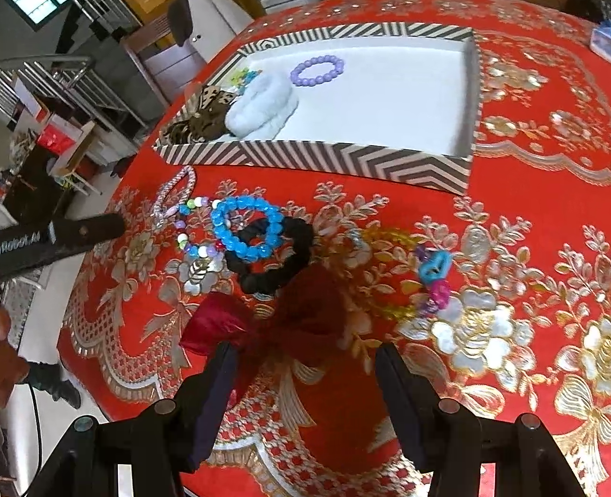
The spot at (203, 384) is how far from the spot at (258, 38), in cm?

roughly 59.8cm

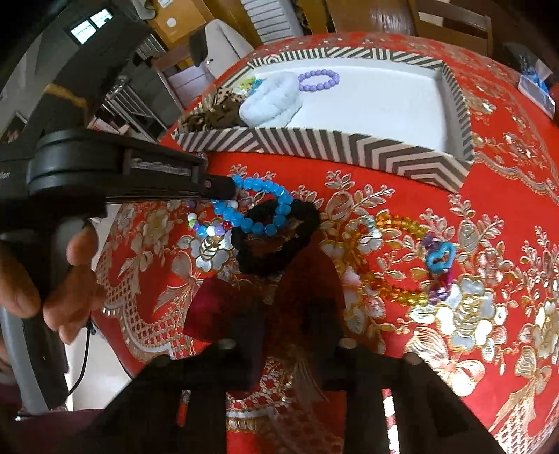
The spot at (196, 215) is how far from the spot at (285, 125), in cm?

roughly 13.2cm

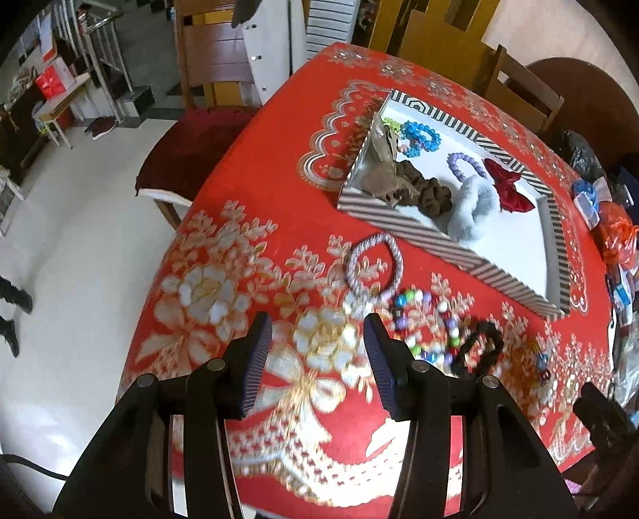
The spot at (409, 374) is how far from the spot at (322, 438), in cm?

roughly 12.9cm

